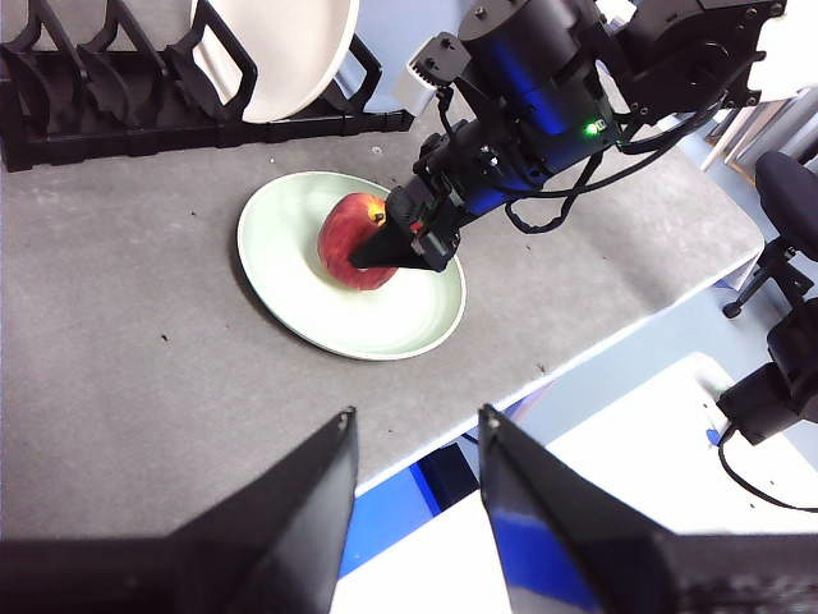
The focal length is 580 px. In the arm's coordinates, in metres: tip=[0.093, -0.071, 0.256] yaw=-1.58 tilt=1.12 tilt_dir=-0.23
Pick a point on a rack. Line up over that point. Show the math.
Rack: pixel (77, 77)
Where the gripper would land: below the picture
Gap right in the picture ~ -0.187 m
Gap up in the picture ~ 0.332 m
Picture right, in the arm's axes = (cos(yaw), sin(yaw)) = (cos(-1.58), sin(-1.58)) = (-0.009, -1.000)
Picture up, in the arm's axes = (-sin(yaw), cos(yaw)) = (1.000, -0.009)
Move = gap right * picture right + gap up * picture up = -0.187 * (-0.009, -1.000) + 0.332 * (1.000, -0.009) = (0.334, 0.184) m
New position = tip + move = (0.093, -0.071) + (0.334, 0.184) = (0.427, 0.113) m
Length of the move = sqrt(0.334**2 + 0.184**2) = 0.381 m
Lined up before moving (within 0.02 m)? 0.381 >= 0.02, so no
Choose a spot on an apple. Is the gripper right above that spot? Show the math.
Apple: pixel (354, 238)
Where the gripper would land: below the picture
Gap right in the picture ~ 0.028 m
Gap up in the picture ~ 0.259 m
Picture right, in the arm's axes = (cos(yaw), sin(yaw)) = (cos(-1.58), sin(-1.58)) = (-0.009, -1.000)
Picture up, in the arm's axes = (-sin(yaw), cos(yaw)) = (1.000, -0.009)
Move = gap right * picture right + gap up * picture up = 0.028 * (-0.009, -1.000) + 0.259 * (1.000, -0.009) = (0.259, -0.030) m
New position = tip + move = (0.093, -0.071) + (0.259, -0.030) = (0.352, -0.101) m
Length of the move = sqrt(0.259**2 + (-0.030)**2) = 0.261 m
Lined up (within 0.02 m)? 0.261 >= 0.02, so no
